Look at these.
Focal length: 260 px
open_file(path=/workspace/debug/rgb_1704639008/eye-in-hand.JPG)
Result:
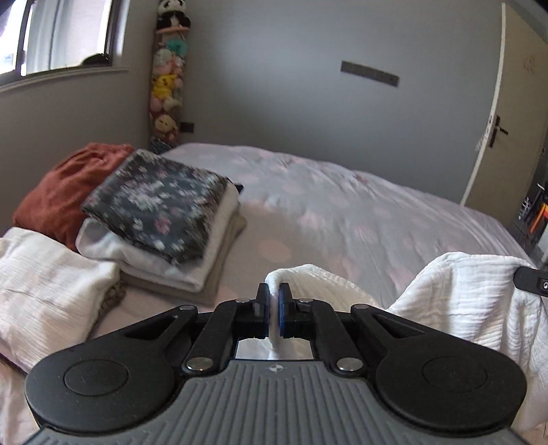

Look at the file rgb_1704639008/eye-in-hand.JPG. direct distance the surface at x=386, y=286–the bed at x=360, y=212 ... 32.2 cm
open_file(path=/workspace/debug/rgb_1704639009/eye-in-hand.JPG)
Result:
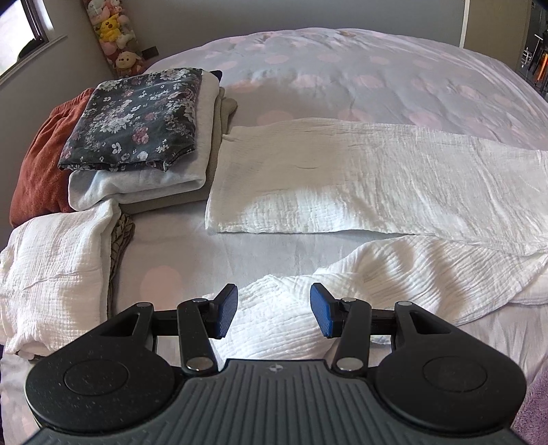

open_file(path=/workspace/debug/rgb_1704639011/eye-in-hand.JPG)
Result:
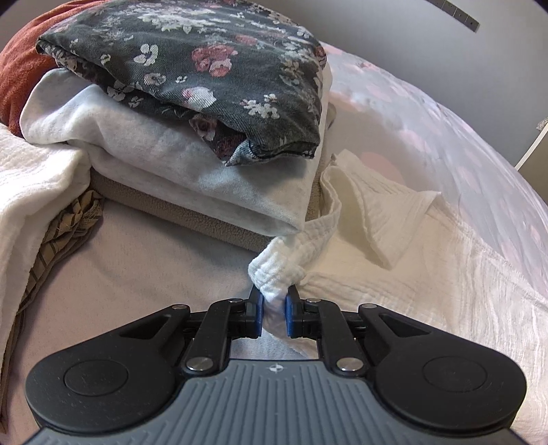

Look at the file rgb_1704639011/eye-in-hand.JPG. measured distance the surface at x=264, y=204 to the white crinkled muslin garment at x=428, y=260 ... 19.9 cm
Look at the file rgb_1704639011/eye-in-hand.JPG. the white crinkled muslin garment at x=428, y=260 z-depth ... 23.2 cm
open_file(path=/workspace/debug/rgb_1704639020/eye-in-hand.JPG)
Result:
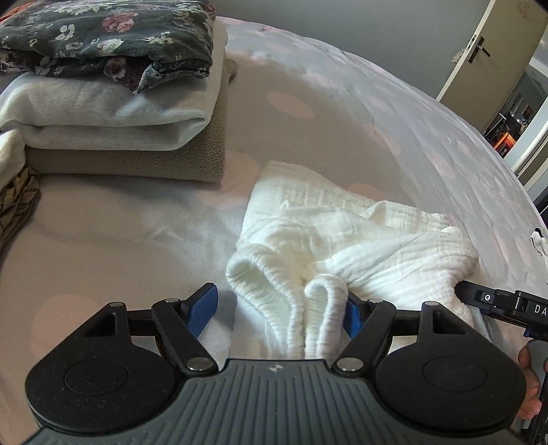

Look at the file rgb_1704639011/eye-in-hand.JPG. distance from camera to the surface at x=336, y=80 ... 46.9 cm
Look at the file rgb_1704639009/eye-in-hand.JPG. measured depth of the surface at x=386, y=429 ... 3.7 cm
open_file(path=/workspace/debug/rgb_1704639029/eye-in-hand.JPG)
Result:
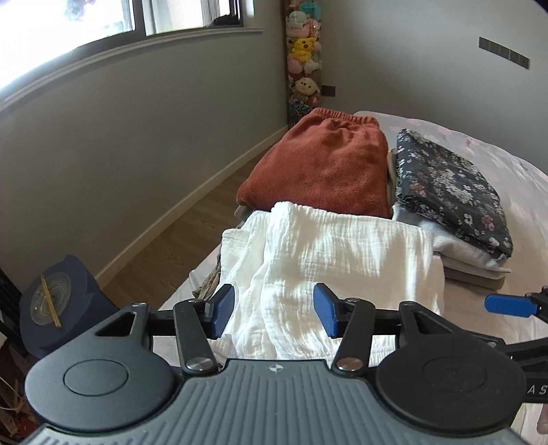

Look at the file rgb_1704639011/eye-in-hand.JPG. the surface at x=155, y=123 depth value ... 12.3 cm
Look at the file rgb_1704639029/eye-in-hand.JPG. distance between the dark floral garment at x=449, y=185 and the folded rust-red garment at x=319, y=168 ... 23.7 cm
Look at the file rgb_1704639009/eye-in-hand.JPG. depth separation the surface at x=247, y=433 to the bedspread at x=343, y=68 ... 51.7 cm
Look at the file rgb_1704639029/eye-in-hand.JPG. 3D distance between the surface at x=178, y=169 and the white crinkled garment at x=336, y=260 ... 116.9 cm
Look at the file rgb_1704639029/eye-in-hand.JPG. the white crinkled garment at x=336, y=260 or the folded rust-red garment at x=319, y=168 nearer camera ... the white crinkled garment
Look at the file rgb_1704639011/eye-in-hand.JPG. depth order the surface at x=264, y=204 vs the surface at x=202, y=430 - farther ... the surface at x=264, y=204
